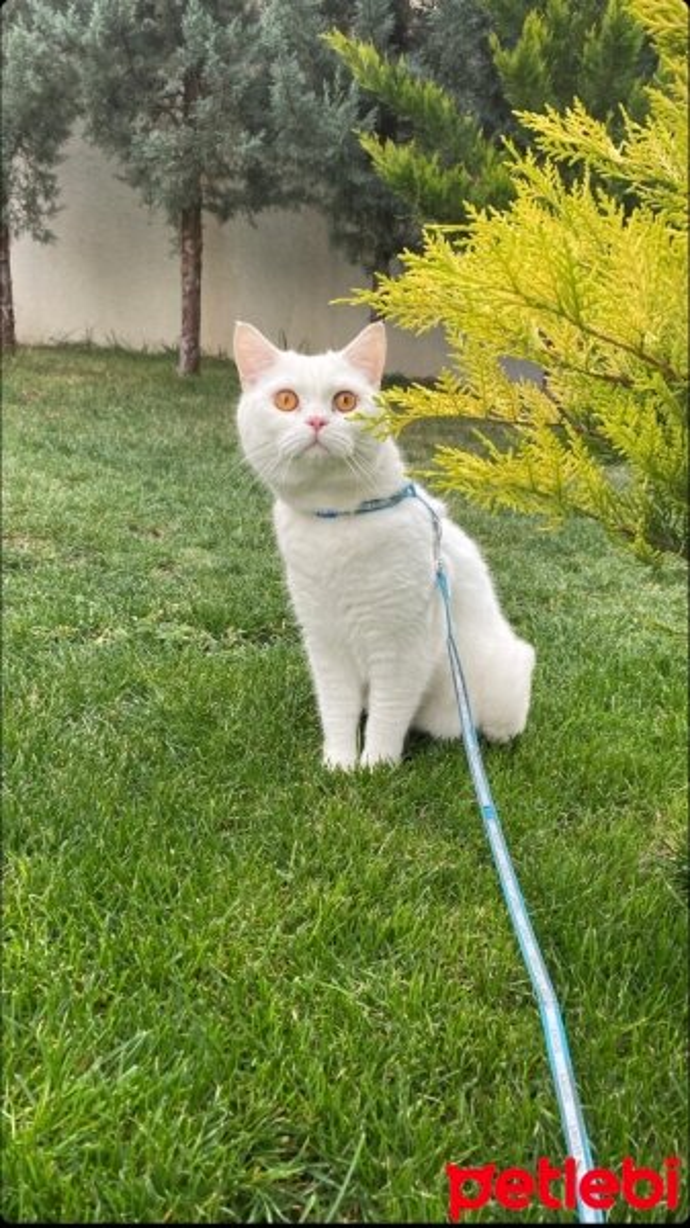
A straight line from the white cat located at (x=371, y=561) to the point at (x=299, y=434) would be eleven centimetres long.
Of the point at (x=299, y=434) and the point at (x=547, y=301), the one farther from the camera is the point at (x=299, y=434).
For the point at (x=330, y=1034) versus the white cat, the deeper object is the white cat.
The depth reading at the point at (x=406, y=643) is ninety-three centimetres.
